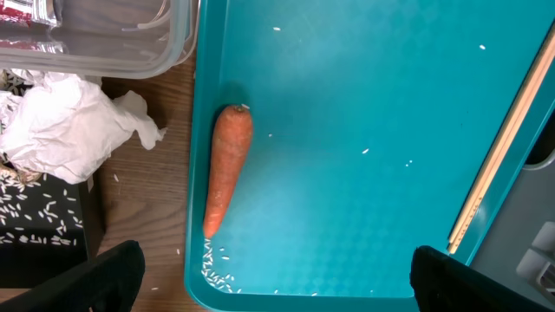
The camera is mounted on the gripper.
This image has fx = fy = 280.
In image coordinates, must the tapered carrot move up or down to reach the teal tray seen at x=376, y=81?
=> up
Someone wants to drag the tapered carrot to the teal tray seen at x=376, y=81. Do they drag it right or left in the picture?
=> right
